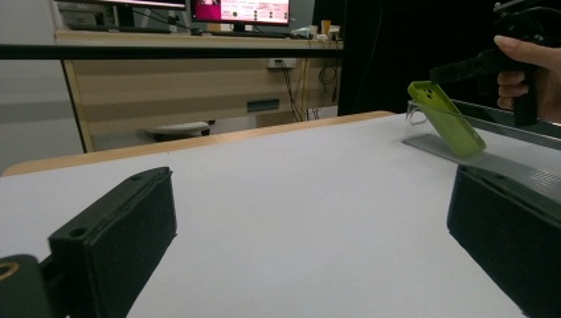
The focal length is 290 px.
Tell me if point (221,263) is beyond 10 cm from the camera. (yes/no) yes
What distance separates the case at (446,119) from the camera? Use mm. roughly 437 mm
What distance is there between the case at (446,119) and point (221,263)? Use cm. roughly 39.3 cm
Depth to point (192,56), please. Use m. roughly 1.063 m
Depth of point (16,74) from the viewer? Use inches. roughly 41.3 in
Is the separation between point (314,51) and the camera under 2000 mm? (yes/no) yes
